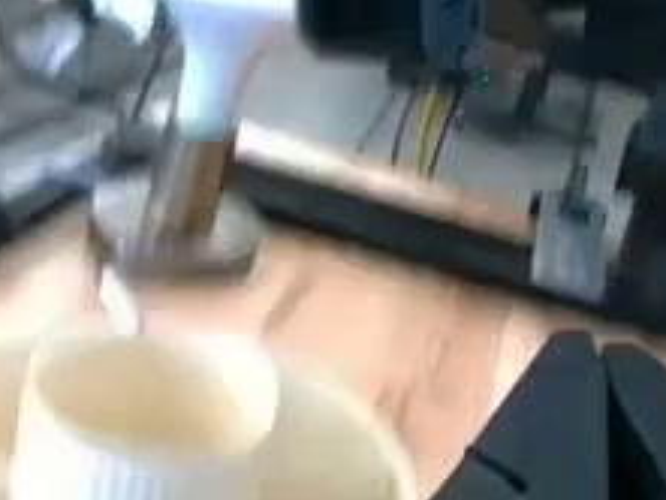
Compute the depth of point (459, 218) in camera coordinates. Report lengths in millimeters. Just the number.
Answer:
698
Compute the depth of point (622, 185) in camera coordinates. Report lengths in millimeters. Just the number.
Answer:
617
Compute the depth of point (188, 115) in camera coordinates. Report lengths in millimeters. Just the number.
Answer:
560
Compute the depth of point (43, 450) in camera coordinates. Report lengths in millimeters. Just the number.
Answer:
246
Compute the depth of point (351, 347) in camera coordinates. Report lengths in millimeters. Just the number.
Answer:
536
